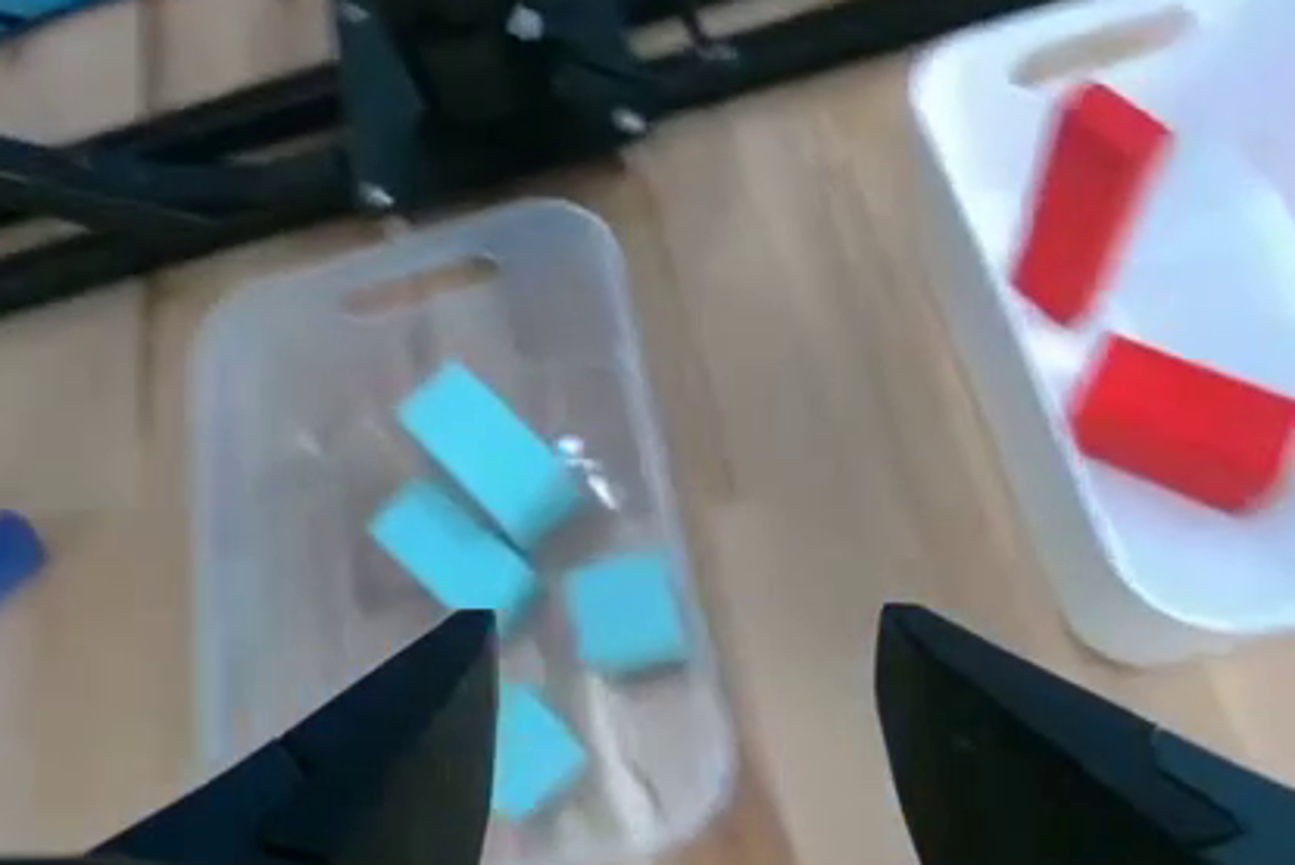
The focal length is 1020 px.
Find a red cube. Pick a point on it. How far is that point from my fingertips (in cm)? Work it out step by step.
Where the fingertips would meet: pixel (700, 648), depth ~ 10.9 cm
Red cube: pixel (1177, 423), depth ~ 30.5 cm
Ahead = object depth - fingertip depth = 30.5 - 10.9 = 19.6 cm
Right of the fingertips ~ 16.4 cm
Down from the fingertips ~ -3.4 cm
Straight-line distance = sqrt(ahead**2 + right**2 + down**2) = sqrt(19.6**2 + 16.4**2 + (-3.4)**2) = 25.8 cm
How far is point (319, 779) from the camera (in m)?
0.069
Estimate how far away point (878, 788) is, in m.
0.312
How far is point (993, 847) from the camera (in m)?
0.080
